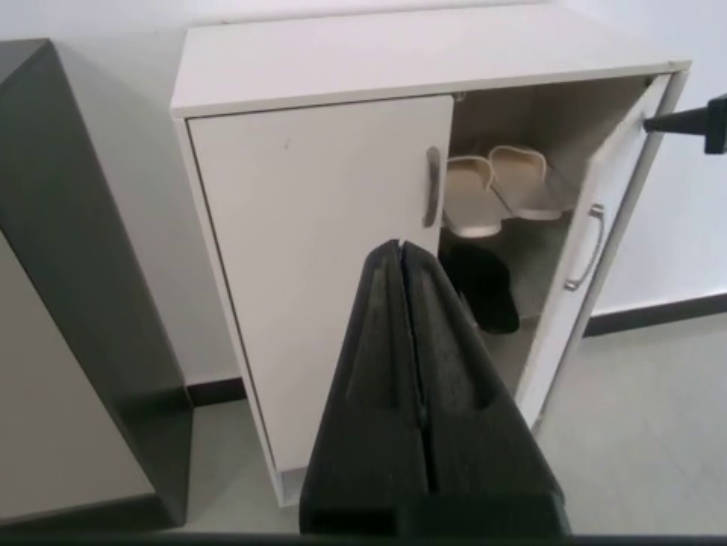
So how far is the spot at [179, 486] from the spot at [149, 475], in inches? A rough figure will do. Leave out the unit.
7
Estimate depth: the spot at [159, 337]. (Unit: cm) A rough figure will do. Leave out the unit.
94
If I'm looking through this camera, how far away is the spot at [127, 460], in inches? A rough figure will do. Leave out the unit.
29
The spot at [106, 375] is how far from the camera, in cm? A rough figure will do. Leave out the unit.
66
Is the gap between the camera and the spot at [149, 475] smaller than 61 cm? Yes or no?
No.
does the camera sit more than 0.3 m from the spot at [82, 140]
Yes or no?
Yes.
